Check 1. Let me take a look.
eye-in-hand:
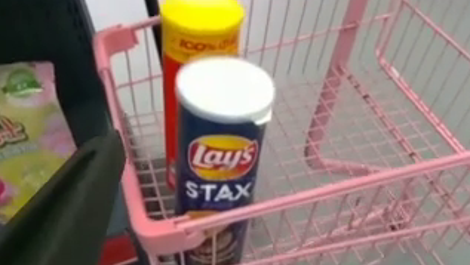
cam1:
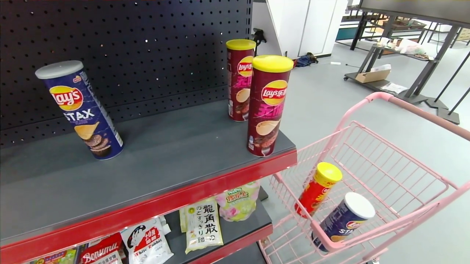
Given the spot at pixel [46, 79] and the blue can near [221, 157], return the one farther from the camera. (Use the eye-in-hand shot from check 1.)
the spot at pixel [46, 79]
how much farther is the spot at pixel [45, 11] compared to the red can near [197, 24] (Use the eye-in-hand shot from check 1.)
0.340 metres
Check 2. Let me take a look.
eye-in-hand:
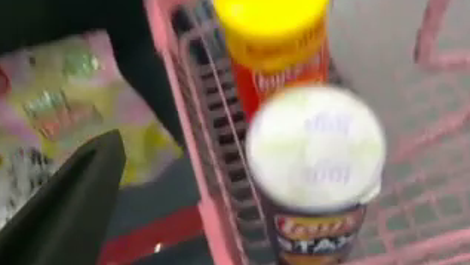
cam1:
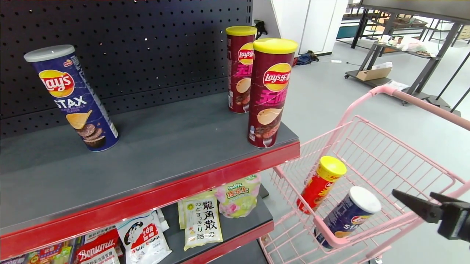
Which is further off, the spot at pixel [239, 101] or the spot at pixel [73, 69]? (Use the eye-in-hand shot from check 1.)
the spot at pixel [73, 69]
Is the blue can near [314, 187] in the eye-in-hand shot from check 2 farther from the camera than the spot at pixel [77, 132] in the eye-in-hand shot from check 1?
nope
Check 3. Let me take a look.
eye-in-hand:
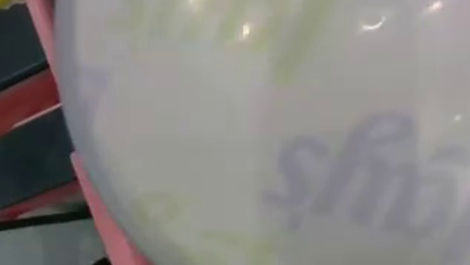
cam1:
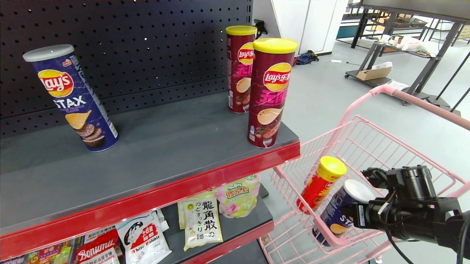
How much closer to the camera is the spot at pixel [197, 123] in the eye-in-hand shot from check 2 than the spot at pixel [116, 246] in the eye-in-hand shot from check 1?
0.215 metres
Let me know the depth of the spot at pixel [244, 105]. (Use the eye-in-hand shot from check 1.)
0.309 metres
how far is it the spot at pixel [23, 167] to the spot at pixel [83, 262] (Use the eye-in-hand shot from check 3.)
0.227 metres
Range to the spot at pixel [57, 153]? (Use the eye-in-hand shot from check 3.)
0.891 metres
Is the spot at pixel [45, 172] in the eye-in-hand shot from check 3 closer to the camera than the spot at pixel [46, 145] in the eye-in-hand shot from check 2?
nope
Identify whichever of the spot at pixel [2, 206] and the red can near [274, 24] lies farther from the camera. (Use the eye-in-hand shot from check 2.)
the spot at pixel [2, 206]
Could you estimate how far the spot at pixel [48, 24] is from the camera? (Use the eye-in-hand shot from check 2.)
0.691 metres
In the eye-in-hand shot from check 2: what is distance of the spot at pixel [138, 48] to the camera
0.723 metres
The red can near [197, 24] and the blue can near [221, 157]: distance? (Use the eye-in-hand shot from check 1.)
0.120 metres
